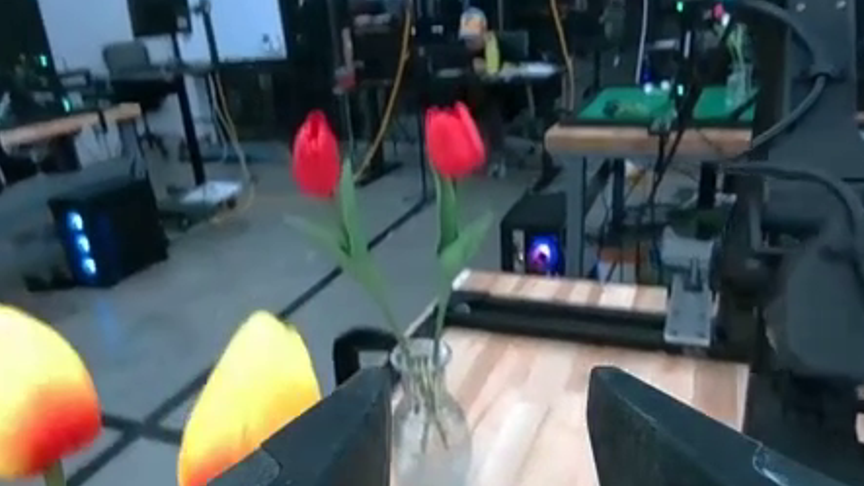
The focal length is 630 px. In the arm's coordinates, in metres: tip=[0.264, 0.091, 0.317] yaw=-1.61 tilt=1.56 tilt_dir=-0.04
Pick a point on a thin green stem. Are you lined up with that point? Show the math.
Thin green stem: pixel (55, 477)
Where the gripper would land if lowered straight down: below the image
Offset right in the image ≈ -0.106 m
Offset up in the image ≈ 0.034 m
Image right, in the arm's axes = (cos(yaw), sin(yaw)) = (cos(-1.61), sin(-1.61)) = (-0.039, -0.999)
Image up, in the arm's axes = (-sin(yaw), cos(yaw)) = (0.999, -0.039)
Move = offset right * image right + offset up * image up = -0.106 * (-0.039, -0.999) + 0.034 * (0.999, -0.039) = (0.038, 0.105) m
New position = tip + move = (0.264, 0.091) + (0.038, 0.105) = (0.302, 0.196) m
Length of the move = sqrt(0.038^2 + 0.105^2) = 0.112 m
Lined up (within 0.02 m)? 0.112 >= 0.02, so no
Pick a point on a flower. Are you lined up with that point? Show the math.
Flower: pixel (20, 379)
Where the gripper would land if lowered straight down: below the image
Offset right in the image ≈ -0.111 m
Offset up in the image ≈ 0.037 m
Image right, in the arm's axes = (cos(yaw), sin(yaw)) = (cos(-1.61), sin(-1.61)) = (-0.039, -0.999)
Image up, in the arm's axes = (-sin(yaw), cos(yaw)) = (0.999, -0.039)
Move = offset right * image right + offset up * image up = -0.111 * (-0.039, -0.999) + 0.037 * (0.999, -0.039) = (0.041, 0.109) m
New position = tip + move = (0.264, 0.091) + (0.041, 0.109) = (0.305, 0.200) m
Length of the move = sqrt(0.041^2 + 0.109^2) = 0.116 m
Lined up (within 0.02 m)? 0.116 >= 0.02, so no
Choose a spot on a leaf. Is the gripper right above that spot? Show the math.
Leaf: pixel (457, 254)
Where the gripper would land if lowered straight down: below the image
Offset right in the image ≈ 0.001 m
Offset up in the image ≈ 0.327 m
Image right, in the arm's axes = (cos(yaw), sin(yaw)) = (cos(-1.61), sin(-1.61)) = (-0.039, -0.999)
Image up, in the arm's axes = (-sin(yaw), cos(yaw)) = (0.999, -0.039)
Move = offset right * image right + offset up * image up = 0.001 * (-0.039, -0.999) + 0.327 * (0.999, -0.039) = (0.327, -0.014) m
New position = tip + move = (0.264, 0.091) + (0.327, -0.014) = (0.591, 0.077) m
Length of the move = sqrt(0.327^2 + (-0.014)^2) = 0.327 m
Lined up (within 0.02 m)? 0.327 >= 0.02, so no
